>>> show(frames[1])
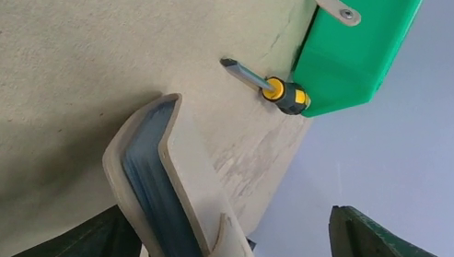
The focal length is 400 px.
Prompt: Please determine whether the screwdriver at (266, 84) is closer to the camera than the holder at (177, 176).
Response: no

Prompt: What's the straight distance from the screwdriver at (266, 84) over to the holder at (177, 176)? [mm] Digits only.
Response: 194

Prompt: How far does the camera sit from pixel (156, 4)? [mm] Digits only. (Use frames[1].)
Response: 157

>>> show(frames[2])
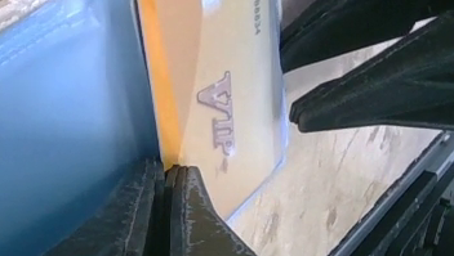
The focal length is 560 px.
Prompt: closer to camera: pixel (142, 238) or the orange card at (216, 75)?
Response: pixel (142, 238)

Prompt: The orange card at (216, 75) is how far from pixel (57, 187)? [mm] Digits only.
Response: 56

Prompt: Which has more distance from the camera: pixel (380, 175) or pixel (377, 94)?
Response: pixel (380, 175)

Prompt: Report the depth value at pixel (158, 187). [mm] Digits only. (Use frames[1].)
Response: 129

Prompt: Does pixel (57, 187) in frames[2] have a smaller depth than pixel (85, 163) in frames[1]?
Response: yes

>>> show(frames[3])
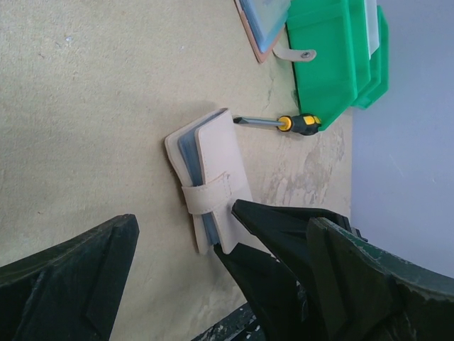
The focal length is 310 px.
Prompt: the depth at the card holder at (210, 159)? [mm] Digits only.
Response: 225

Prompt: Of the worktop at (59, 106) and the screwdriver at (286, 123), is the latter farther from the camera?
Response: yes

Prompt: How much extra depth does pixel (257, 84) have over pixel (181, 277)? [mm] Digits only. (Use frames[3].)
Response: 93

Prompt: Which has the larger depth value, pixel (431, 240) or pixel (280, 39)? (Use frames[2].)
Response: pixel (431, 240)

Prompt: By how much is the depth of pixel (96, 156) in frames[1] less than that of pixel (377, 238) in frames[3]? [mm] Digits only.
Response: 563

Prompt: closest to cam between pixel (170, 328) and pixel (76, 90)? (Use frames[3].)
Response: pixel (76, 90)

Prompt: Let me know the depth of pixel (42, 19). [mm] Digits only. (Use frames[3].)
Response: 157

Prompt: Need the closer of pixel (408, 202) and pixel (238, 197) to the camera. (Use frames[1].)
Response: pixel (238, 197)

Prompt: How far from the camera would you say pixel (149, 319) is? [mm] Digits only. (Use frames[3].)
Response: 218

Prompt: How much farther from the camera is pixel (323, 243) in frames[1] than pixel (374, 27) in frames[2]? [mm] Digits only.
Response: 546

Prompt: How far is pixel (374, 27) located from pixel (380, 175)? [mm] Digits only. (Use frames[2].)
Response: 200

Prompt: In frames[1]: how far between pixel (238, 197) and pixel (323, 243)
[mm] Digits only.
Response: 353

